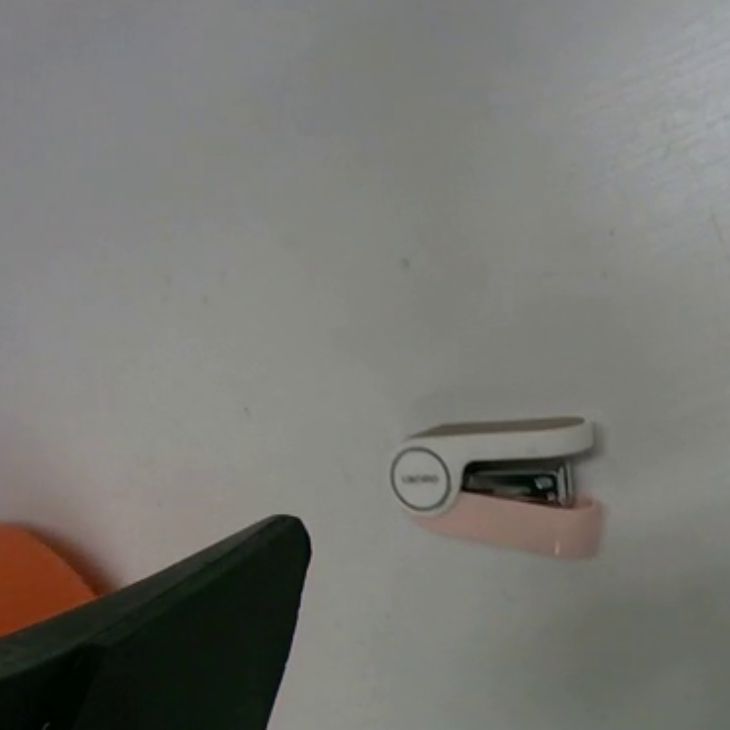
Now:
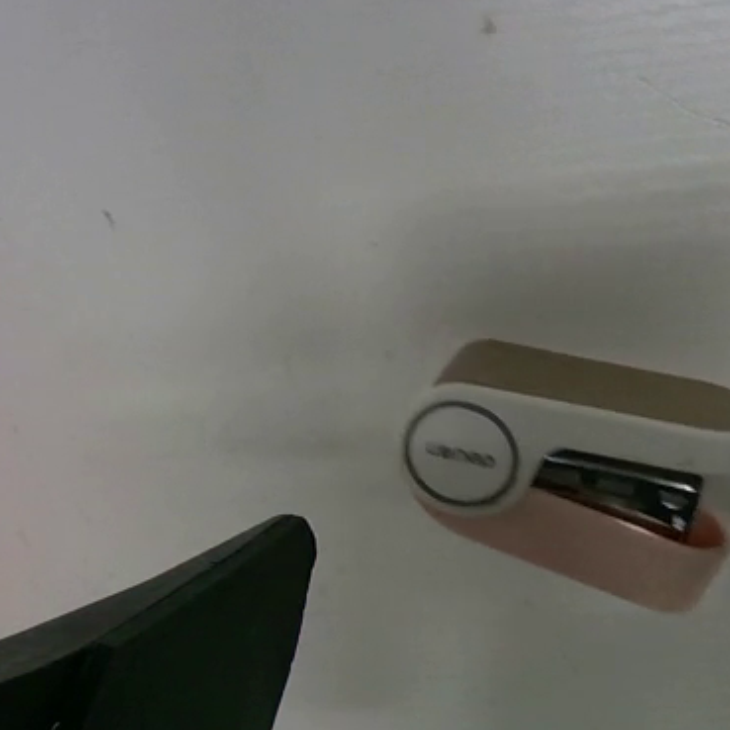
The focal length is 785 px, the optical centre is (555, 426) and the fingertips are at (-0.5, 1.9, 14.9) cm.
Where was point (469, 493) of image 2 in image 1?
[428, 501]
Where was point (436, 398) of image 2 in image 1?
[402, 448]
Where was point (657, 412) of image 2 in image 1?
[519, 428]
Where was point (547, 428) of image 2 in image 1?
[460, 452]
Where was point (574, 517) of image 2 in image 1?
[492, 505]
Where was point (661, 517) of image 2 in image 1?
[540, 495]
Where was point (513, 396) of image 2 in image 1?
[441, 438]
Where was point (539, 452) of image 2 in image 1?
[459, 467]
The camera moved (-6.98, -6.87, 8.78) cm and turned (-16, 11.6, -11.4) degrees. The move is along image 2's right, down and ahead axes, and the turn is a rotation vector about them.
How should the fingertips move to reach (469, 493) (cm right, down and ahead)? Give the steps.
Same point in image 1: (428, 501)
Lens distortion: small
Corrected for the turn = (428, 501) rotated by (16, -11.6, 11.4) degrees = (262, 233)
Parallax in y = 233 - 493 = -260 px
Pixels from centre = 233 - 426 = -193 px
Depth = (focal length * move down - pixels from centre * move ahead) / parallax = (785 * (-6.87) - (-193) * 8.78) / (-260) = (-5392.95 - (-1694.54)) / (-260) = -3698.41 / (-260) = 14.2 cm
Right of the camera = (x - centre x) * depth / focal length = (469 - 555) * 14.2 / 785 = -1.6 cm
Down from the camera = (y - centre y) * depth / focal length = (493 - 426) * 14.2 / 785 = 1.2 cm
Offset = (right, down, depth) - fingertips = (-1.6, 1.2, 14.2) - (-0.5, 1.9, 14.9) = (-1.1, -0.7, -0.7) cm
Between the fingers? maybe
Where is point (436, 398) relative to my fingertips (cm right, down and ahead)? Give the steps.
Same point in image 1: (402, 448)
Lens distortion: small
Corrected for the turn = (402, 448) rotated by (16, -11.6, 11.4) degrees = (240, 168)
Parallax in y = 168 - 398 = -230 px
Pixels from centre = 168 - 426 = -258 px
Depth = (focal length * move down - pixels from centre * move ahead) / parallax = (785 * (-6.87) - (-258) * 8.78) / (-230) = (-5392.95 - (-2265.24)) / (-230) = -3127.71 / (-230) = 13.6 cm
Right of the camera = (x - centre x) * depth / focal length = (436 - 555) * 13.6 / 785 = -2.1 cm
Down from the camera = (y - centre y) * depth / focal length = (398 - 426) * 13.6 / 785 = -0.5 cm
Offset = (right, down, depth) - fingertips = (-2.1, -0.5, 13.6) - (-0.5, 1.9, 14.9) = (-1.6, -2.4, -1.3) cm
Between the fingers? no
